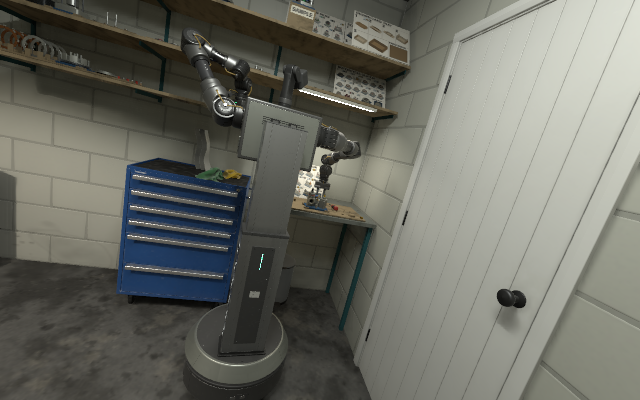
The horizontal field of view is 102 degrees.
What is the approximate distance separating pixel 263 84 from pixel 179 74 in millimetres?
590

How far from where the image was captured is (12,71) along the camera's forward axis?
1664 mm

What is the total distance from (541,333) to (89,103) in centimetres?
265.7

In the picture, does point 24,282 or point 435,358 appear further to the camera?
point 24,282

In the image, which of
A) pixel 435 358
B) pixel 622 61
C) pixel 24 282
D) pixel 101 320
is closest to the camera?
pixel 622 61

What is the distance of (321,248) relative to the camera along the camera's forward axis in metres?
2.395

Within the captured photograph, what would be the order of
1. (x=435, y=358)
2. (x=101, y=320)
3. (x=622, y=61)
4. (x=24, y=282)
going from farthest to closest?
(x=24, y=282)
(x=101, y=320)
(x=435, y=358)
(x=622, y=61)

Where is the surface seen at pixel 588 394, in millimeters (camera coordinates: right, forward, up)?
(645, 623, -467)

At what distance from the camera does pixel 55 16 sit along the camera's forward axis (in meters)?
1.379

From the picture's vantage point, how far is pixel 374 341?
1.578 meters

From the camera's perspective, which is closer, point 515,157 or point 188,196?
point 515,157

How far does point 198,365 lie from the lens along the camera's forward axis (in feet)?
4.035

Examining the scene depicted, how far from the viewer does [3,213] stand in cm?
184.7

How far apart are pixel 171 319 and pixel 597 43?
2.388 meters

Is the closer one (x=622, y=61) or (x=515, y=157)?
(x=622, y=61)

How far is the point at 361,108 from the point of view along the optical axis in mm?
1769

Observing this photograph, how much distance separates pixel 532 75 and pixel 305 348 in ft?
6.160

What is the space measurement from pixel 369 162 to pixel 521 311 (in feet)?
4.961

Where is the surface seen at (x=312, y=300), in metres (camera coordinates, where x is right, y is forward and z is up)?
(-0.067, 2.314, -0.897)

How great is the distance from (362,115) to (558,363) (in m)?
1.882

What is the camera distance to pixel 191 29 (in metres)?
1.203

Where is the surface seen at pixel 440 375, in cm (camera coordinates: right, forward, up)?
(49.1, 105.5, -71.5)

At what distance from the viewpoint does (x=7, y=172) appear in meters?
1.792
